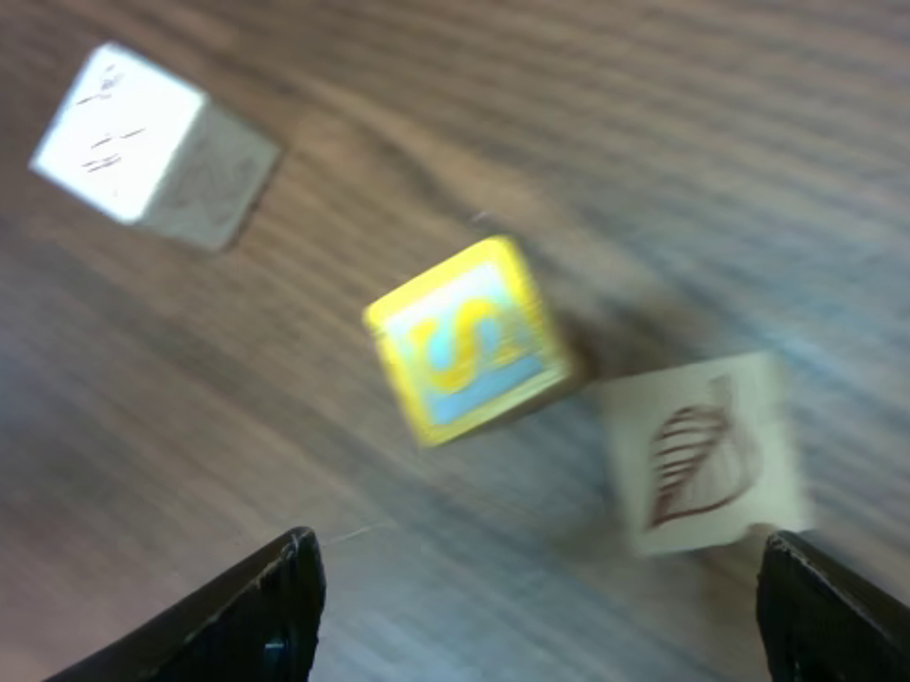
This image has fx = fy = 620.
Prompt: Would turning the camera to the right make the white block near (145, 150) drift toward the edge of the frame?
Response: yes

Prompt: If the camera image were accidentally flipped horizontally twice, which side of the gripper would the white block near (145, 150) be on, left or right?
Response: left

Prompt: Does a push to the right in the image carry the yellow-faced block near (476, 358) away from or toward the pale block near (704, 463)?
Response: toward

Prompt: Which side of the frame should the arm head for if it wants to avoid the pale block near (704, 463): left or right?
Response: left

